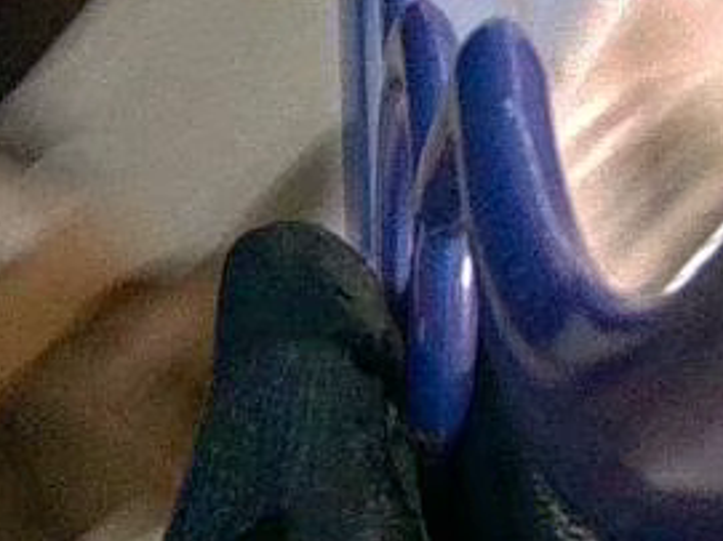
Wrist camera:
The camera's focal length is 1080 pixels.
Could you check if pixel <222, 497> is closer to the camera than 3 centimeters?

no

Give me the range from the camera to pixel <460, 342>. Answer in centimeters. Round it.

8 centimeters, roughly.

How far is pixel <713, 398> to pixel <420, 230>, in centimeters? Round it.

Roughly 3 centimeters.

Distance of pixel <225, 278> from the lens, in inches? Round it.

Close to 3 inches.

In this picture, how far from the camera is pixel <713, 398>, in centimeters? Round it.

Maybe 6 centimeters.

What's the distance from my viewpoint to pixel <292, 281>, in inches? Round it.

3 inches, roughly.

